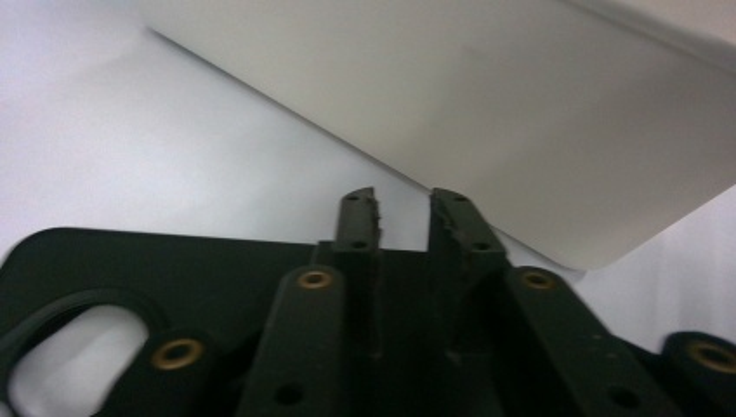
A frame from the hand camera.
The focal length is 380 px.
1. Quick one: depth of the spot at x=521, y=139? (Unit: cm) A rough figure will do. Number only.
12
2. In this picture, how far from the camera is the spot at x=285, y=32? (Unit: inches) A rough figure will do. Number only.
6
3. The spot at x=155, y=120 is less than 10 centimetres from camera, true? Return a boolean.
False
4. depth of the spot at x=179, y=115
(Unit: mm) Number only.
172
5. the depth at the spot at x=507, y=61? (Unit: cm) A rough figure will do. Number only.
11
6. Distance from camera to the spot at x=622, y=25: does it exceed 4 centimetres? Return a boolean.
True
